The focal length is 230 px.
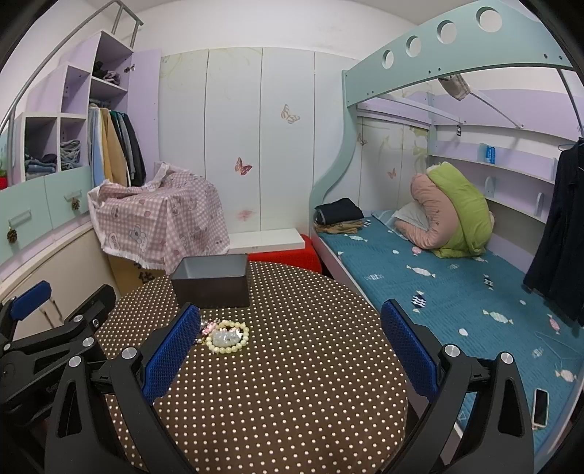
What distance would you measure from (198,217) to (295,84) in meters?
1.190

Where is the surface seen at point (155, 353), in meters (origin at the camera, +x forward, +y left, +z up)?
(0.067, 0.050, -0.042)

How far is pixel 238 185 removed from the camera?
159.9 centimetres

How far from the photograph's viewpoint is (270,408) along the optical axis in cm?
21.8

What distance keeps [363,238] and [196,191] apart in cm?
109.2

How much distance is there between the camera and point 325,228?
1.548 m

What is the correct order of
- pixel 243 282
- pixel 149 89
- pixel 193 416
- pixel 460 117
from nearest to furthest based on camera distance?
pixel 193 416
pixel 243 282
pixel 149 89
pixel 460 117

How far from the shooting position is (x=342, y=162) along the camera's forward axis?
5.362ft

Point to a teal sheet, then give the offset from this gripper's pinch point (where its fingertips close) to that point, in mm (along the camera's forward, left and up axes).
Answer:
(438, 277), offset (837, -782, -146)

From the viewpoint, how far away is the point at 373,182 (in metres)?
1.759

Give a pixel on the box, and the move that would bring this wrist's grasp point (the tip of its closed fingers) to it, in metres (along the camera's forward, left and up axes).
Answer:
[212,280], offset (0.248, 0.132, -0.030)

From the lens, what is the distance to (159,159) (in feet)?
4.464

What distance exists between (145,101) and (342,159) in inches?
61.62

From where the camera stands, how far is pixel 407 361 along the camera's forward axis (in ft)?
0.246

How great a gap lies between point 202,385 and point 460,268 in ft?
4.477

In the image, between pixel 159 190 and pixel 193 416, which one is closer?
pixel 193 416

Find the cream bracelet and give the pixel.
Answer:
(227, 350)

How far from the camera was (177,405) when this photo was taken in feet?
0.670

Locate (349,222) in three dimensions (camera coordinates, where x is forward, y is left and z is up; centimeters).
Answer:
(155.0, -44.4, 13.7)

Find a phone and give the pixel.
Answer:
(540,407)

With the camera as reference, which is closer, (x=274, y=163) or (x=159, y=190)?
(x=159, y=190)
